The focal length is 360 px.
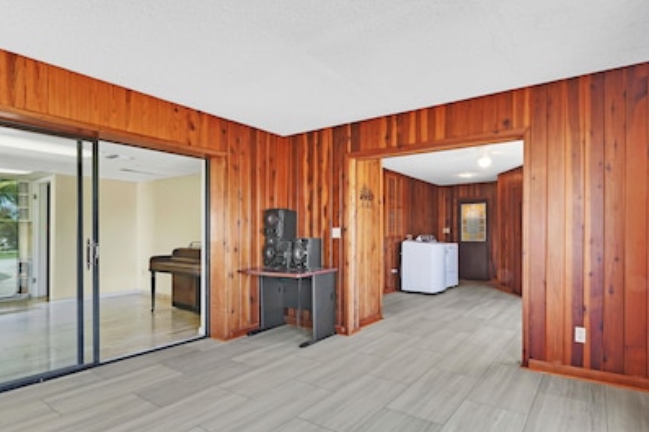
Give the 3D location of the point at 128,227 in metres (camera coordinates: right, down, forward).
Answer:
(-3.67, 0.24, 7.39)

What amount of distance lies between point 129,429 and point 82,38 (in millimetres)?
2361

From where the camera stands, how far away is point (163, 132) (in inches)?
137

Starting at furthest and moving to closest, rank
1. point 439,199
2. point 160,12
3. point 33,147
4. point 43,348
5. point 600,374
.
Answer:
point 439,199 → point 33,147 → point 43,348 → point 600,374 → point 160,12

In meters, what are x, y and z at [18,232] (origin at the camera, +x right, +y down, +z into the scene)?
(-4.49, 0.26, 5.96)

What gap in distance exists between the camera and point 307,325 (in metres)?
4.37

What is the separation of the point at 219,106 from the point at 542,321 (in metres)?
3.46

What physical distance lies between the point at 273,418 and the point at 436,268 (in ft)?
16.2

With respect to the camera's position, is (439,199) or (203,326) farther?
(439,199)

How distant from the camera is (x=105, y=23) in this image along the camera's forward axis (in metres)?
2.24

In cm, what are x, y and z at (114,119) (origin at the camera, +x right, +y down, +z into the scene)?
(-166, -77, 317)

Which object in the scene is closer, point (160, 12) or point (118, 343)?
point (160, 12)

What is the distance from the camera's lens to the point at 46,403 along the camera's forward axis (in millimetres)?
2621

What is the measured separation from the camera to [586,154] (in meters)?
2.60

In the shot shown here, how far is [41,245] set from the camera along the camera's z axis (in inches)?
249

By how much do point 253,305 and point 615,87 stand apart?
13.2 ft

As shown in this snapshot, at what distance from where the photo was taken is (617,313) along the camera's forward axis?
2438mm

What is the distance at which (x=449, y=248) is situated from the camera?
696cm

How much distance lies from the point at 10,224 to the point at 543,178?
23.1 feet

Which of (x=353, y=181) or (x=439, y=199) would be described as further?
(x=439, y=199)

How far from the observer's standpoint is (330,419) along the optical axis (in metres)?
2.18

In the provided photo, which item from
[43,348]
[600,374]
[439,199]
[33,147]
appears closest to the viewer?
[600,374]

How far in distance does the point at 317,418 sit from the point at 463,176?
21.0 feet
